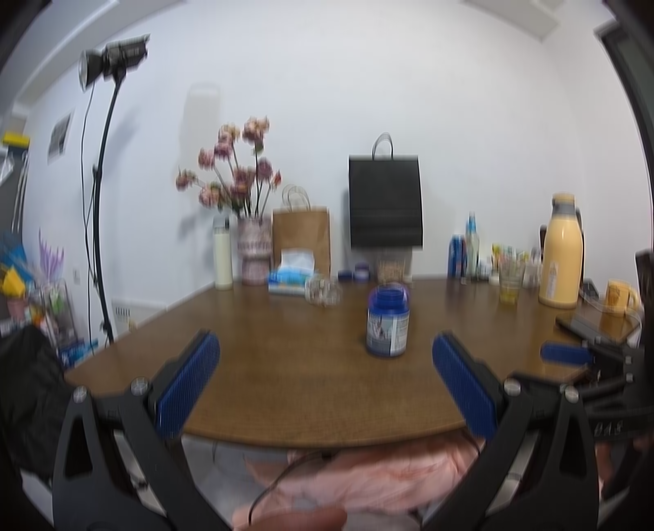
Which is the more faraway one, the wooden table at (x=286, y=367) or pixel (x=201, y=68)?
Pixel (x=201, y=68).
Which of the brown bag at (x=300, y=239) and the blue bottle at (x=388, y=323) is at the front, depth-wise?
The blue bottle.
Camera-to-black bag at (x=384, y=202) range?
82.0cm.
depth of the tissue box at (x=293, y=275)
73.0cm.
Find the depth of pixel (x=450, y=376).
8.7cm.
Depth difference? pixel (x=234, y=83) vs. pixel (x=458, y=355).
78.4cm.
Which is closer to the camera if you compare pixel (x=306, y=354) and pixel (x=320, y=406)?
Pixel (x=320, y=406).
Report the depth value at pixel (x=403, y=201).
81.0cm.
